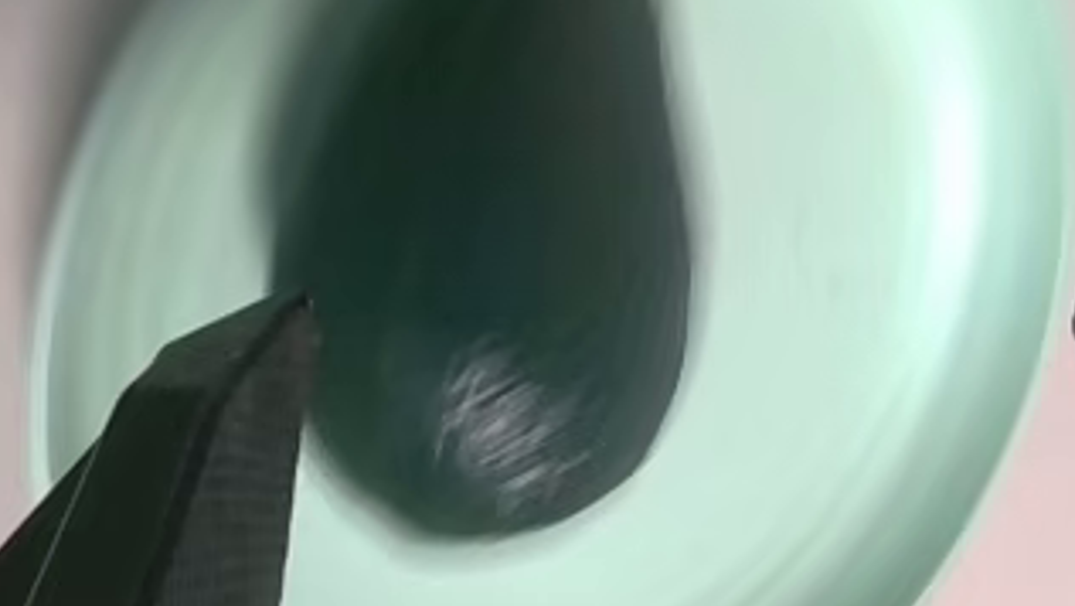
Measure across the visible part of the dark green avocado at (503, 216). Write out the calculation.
Actual span ≈ 6.5 cm
Endpoints: (278, 255), (683, 186)
Span in pixels = √((683 - 278)² + (255 - 186)²) = 411 px
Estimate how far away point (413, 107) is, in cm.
19.1
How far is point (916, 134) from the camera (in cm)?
25.4
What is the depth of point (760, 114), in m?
0.234
